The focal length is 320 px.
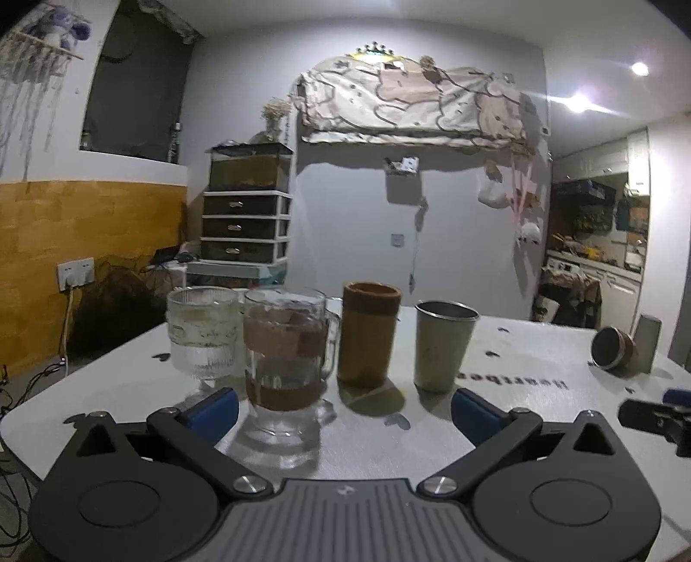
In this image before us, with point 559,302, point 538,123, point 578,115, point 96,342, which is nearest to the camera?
point 96,342

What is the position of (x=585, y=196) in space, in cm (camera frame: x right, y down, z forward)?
(224.2, -112.1, 224.9)

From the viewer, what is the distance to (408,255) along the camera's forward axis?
1.275m

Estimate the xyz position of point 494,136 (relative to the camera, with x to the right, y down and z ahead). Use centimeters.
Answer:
(59.5, -71.7, 104.6)

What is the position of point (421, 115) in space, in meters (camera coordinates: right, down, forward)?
(0.300, -0.791, 1.071)

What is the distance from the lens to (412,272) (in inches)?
50.76

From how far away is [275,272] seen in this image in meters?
1.199

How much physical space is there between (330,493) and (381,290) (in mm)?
345

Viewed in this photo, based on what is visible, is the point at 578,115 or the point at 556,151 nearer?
the point at 578,115

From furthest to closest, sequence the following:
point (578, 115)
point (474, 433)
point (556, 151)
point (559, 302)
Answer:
point (556, 151) > point (578, 115) > point (559, 302) > point (474, 433)

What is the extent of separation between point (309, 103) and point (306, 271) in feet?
2.353

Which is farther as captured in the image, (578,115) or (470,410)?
(578,115)

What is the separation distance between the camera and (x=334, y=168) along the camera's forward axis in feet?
3.990

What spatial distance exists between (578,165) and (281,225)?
2824 millimetres

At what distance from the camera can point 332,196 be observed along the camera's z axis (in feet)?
4.103

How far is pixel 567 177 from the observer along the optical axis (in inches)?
94.87

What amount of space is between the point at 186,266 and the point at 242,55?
3.473 ft

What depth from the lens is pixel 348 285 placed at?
1.245 ft

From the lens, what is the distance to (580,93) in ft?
3.900

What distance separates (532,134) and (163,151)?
5.345 feet

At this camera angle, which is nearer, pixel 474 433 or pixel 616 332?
pixel 474 433

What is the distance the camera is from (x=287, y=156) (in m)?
1.150

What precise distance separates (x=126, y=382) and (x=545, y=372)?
60.0 centimetres
